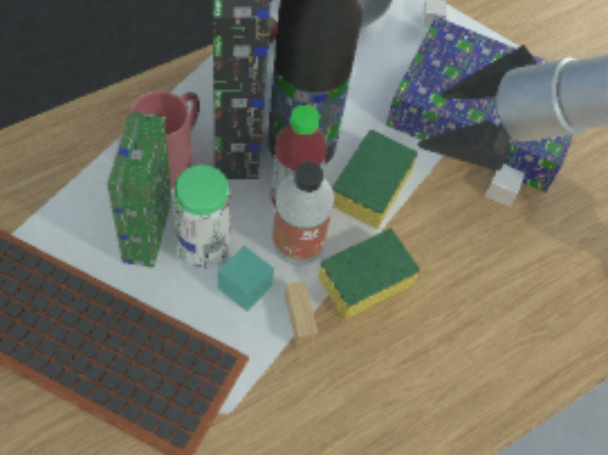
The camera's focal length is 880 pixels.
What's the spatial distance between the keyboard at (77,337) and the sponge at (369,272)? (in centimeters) 32.3 centimeters
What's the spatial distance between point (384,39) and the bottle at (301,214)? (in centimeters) 39.1 centimeters
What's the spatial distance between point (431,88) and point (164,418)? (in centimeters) 51.4 centimeters
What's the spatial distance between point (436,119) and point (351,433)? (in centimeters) 40.1 centimeters
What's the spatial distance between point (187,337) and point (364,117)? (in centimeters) 38.3 centimeters
